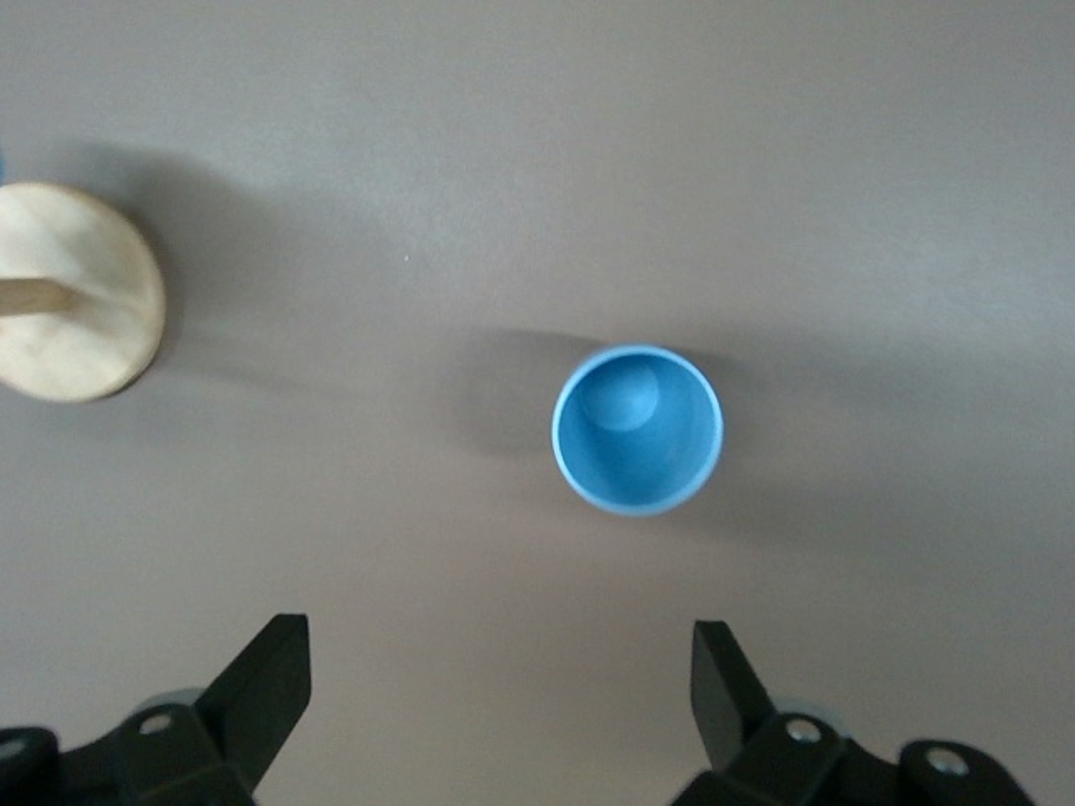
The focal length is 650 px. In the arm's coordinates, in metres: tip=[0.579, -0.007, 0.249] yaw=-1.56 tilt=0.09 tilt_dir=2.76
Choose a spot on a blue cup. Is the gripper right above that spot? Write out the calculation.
Blue cup: pixel (635, 418)
Where the gripper would land: (539, 442)
Gap right in the picture ~ 0.060 m
Gap up in the picture ~ 0.015 m
Picture right, in the arm's axes = (cos(yaw), sin(yaw)) = (cos(-1.56), sin(-1.56)) = (0.011, -1.000)
Picture up, in the arm's axes = (-sin(yaw), cos(yaw)) = (1.000, 0.011)
Move = gap right * picture right + gap up * picture up = 0.060 * (0.011, -1.000) + 0.015 * (1.000, 0.011) = (0.016, -0.060) m
New position = tip + move = (0.579, -0.007) + (0.016, -0.060) = (0.595, -0.067) m
Distance to move = sqrt(0.016**2 + (-0.060)**2) = 0.062 m
Lined up (within 0.02 m)? 0.062 >= 0.02, so no
